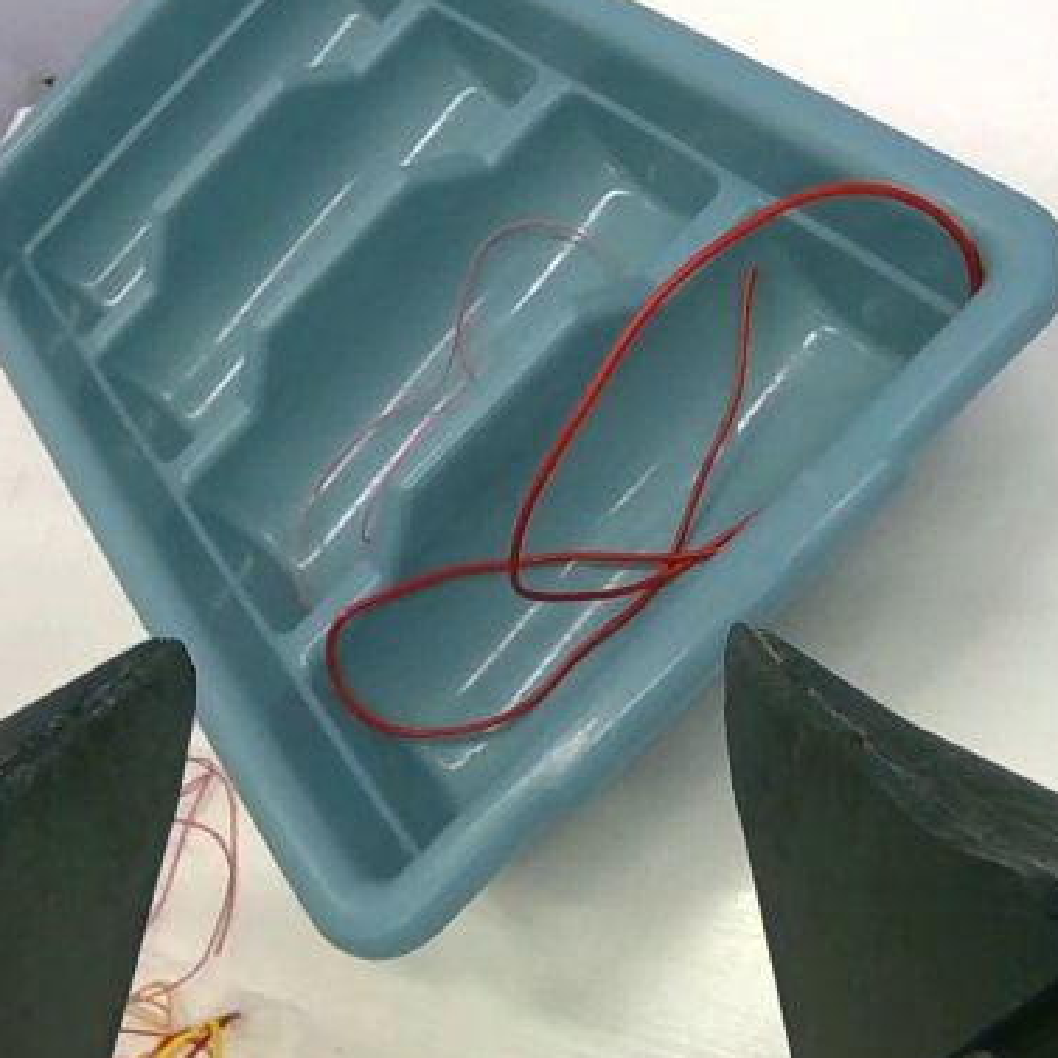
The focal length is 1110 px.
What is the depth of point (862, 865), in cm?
9.4
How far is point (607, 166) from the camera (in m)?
0.494
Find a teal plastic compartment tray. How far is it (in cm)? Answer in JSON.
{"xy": [223, 239], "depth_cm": 56.3}
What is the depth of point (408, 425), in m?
0.499
